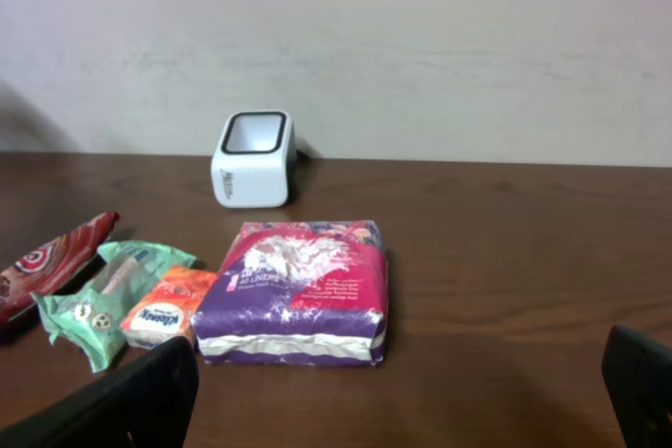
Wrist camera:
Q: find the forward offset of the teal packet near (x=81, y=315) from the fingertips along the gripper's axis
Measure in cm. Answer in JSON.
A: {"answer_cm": 16.0}
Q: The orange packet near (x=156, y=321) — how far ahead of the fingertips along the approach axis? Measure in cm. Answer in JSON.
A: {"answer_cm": 15.8}
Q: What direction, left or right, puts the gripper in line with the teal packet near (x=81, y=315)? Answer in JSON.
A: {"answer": "left"}
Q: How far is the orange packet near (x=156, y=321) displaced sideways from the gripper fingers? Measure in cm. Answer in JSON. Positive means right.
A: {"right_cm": -16.9}
